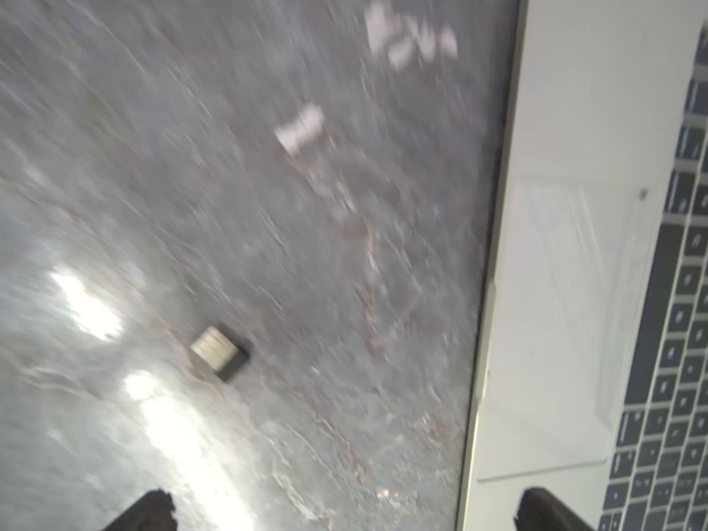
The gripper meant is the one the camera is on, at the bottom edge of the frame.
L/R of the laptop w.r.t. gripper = right
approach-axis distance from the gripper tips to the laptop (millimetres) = 114
